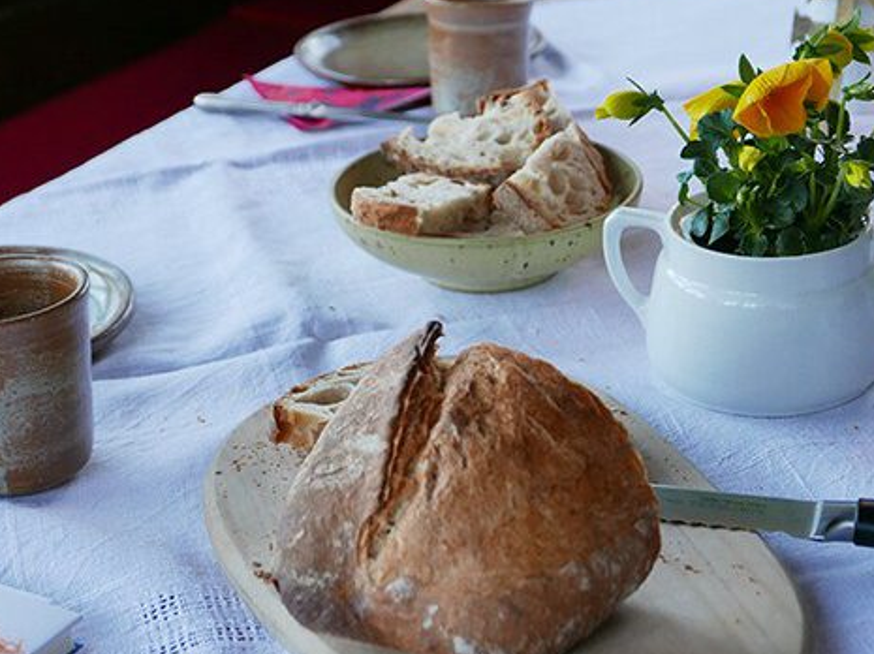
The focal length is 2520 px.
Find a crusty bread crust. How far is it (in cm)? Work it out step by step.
Pixel: (467, 513)
Edges: (282, 529), (651, 498)
Span in pixels = √((651 - 282)² + (529 - 498)²) = 370 px
Real span ≈ 15.9 cm
Depth = focal length · real span / span in pixels = 2520 · 15.9 / 370 = 108.3 cm
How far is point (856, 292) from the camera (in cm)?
129.8
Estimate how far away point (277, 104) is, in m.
1.789
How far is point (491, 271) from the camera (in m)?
1.444
